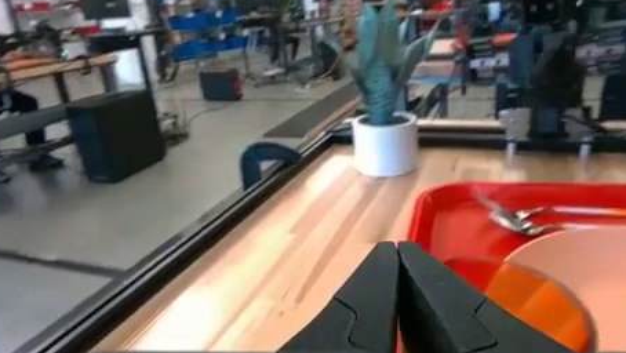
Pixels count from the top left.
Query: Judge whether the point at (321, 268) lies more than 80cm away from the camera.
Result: no
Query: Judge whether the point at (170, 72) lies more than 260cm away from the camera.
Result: yes
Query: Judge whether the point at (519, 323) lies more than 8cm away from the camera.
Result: no
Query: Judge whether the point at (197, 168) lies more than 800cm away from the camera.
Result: no
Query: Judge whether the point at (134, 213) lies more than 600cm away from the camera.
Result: no
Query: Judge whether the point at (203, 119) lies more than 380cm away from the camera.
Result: yes
